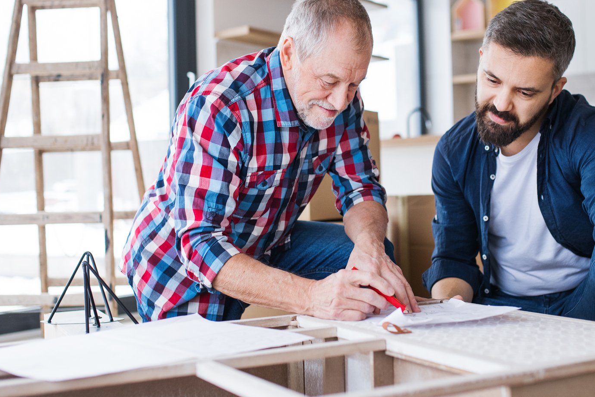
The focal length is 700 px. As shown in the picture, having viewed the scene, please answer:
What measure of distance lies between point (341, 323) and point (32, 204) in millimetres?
2182

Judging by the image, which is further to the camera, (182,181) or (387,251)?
(387,251)

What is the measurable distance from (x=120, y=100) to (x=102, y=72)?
745 mm

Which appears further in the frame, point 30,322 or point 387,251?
point 30,322

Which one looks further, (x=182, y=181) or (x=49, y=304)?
(x=49, y=304)

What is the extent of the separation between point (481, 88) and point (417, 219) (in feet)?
2.30

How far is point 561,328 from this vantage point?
0.96 meters

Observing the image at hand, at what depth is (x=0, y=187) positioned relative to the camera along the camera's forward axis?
2809 millimetres

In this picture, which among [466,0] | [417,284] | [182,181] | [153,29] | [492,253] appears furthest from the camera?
[466,0]

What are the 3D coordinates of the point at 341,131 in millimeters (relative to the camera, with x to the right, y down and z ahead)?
(101, -155, 1608)

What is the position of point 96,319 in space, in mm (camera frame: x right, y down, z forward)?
(-352, 212, 1269)

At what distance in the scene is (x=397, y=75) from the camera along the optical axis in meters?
5.39

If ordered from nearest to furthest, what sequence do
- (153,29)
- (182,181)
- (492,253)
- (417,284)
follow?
(182,181) < (492,253) < (417,284) < (153,29)

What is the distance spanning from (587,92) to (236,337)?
4958mm

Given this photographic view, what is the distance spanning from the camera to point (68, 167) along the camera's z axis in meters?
3.03

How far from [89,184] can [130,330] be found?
220 cm

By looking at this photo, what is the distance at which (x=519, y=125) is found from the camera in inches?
55.4

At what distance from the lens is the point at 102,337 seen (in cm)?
96

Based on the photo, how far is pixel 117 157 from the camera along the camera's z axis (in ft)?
10.6

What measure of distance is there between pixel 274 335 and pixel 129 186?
2.46m

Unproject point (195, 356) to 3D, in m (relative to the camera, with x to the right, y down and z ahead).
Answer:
(-0.11, 0.18, 0.81)

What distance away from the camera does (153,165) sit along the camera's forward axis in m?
3.42

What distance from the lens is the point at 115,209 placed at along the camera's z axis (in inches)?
127
